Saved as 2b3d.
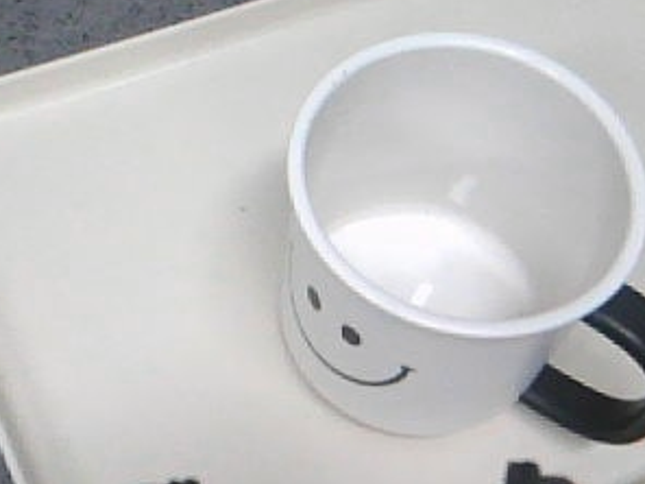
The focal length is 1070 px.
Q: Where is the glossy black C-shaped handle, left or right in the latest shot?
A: Right
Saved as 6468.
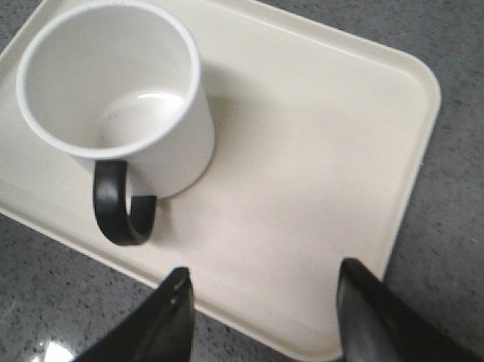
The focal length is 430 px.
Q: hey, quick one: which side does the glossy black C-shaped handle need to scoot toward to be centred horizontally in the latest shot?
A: Right
